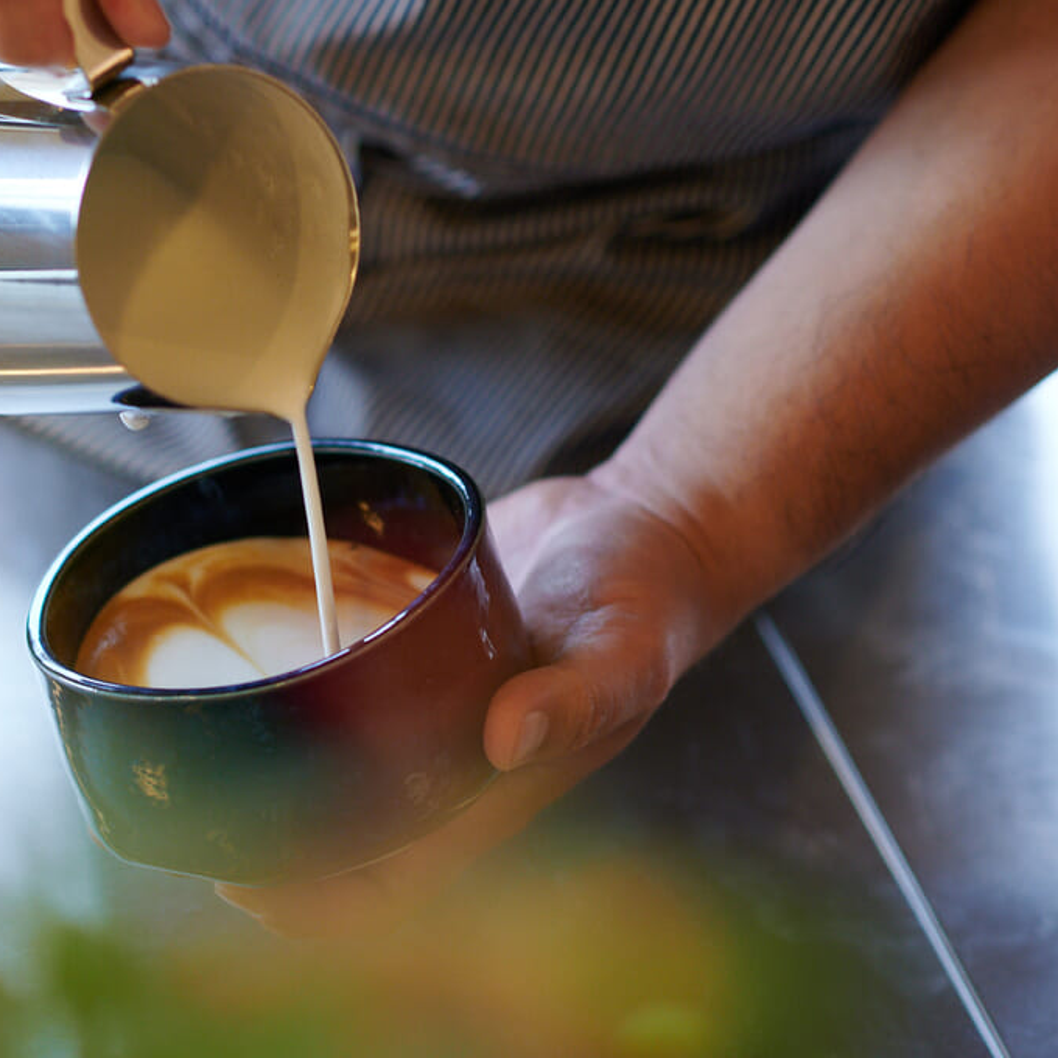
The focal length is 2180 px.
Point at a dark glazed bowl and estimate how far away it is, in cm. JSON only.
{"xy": [307, 719], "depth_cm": 48.0}
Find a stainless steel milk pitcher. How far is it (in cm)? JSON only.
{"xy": [84, 215], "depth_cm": 47.6}
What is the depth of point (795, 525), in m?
0.65
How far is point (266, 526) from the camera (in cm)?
60.6
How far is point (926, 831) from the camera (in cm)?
60.9
